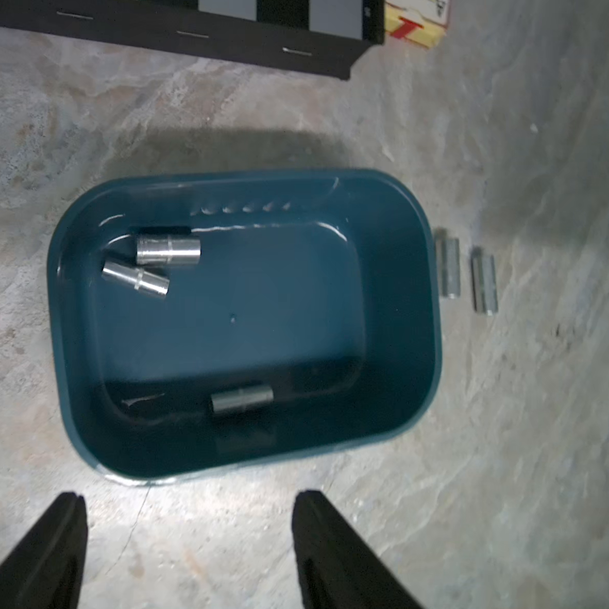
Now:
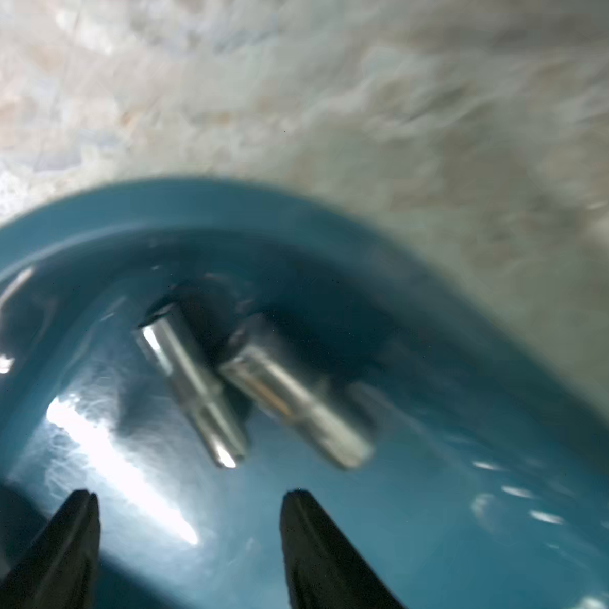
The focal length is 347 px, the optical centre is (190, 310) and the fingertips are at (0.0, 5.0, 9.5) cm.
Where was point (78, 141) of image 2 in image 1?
[36, 237]
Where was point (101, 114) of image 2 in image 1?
[37, 222]
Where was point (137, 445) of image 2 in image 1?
[133, 322]
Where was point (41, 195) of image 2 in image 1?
[38, 264]
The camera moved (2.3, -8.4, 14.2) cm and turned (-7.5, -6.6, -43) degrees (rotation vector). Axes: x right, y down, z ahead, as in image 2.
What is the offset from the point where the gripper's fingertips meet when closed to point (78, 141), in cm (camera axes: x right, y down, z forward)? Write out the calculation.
Match in image 1: (36, 237)
Lens distortion: small
Without the rotation = (36, 237) rotated by (7.5, 6.6, 43) degrees = (179, 121)
Parallax in x = 179 − 78 = 101 px
Pixels from centre = 179 − 190 = -11 px
Depth = (focal length × move right − pixels from centre × move ahead) ÷ parallax = (347 × 2.3 − (-11) × 14.2) ÷ 101 = (798.1 − (-156.2)) ÷ 101 = 954.3 ÷ 101 = 9.4 cm
Right of the camera ≈ -3.1 cm
Down from the camera ≈ -4.3 cm
Offset = (right, down, depth) − fingertips = (-3.1, -4.3, 9.4) − (0.0, 5.0, 9.5) = (-3.1, -9.3, -0.1) cm
Would the fingertips close on that exact spot? no
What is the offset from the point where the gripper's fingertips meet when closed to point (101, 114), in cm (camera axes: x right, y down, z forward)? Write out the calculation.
Match in image 1: (37, 222)
Lens distortion: small, but non-square pixels can throw off triangulation
Estimated depth ≈ 10.1 cm
Right of the camera ≈ -2.6 cm
Down from the camera ≈ -5.3 cm
Offset = (right, down, depth) − fingertips = (-2.6, -5.3, 10.1) − (0.0, 5.0, 9.5) = (-2.6, -10.3, 0.6) cm
Would the fingertips close on that exact spot? no
